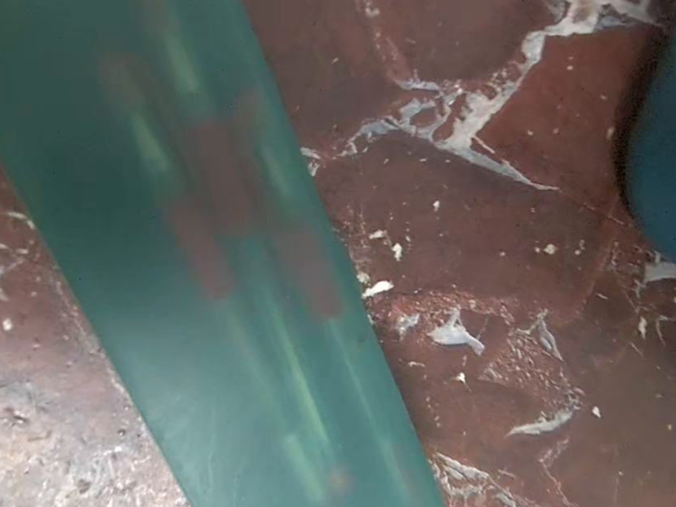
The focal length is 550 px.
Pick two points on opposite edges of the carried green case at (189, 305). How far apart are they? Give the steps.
True span: about 6.9 cm
Opposite edges: (104, 348), (332, 234)
Apparent span = sqrt((332 - 104)^2 + (348 - 234)^2) = 255 px
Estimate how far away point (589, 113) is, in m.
0.217
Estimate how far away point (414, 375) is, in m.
0.203
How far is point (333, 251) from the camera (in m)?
0.161
